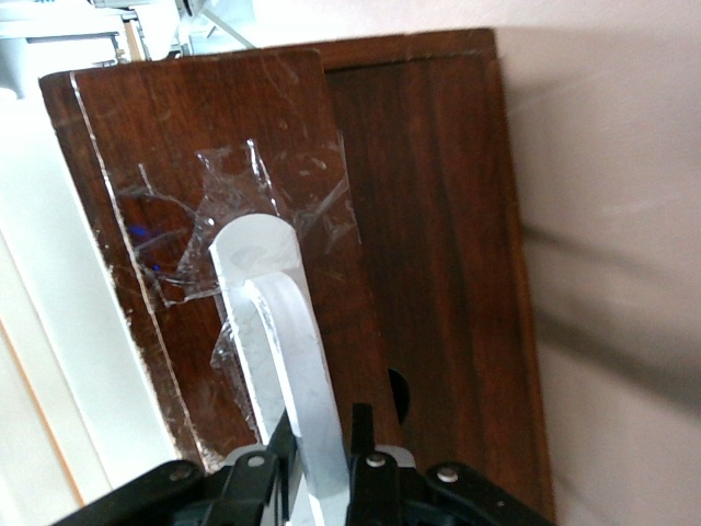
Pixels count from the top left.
The spot at x=210, y=60 appears at a camera distance of 138 mm.
Of the spot at x=217, y=150 and the spot at x=567, y=49, the shallower in depth is the spot at x=217, y=150.
The estimated depth of the spot at x=226, y=468 from the camera is 117 mm.
Of the spot at x=527, y=447 and the spot at x=365, y=374, the more distant from the viewpoint is the spot at x=527, y=447.
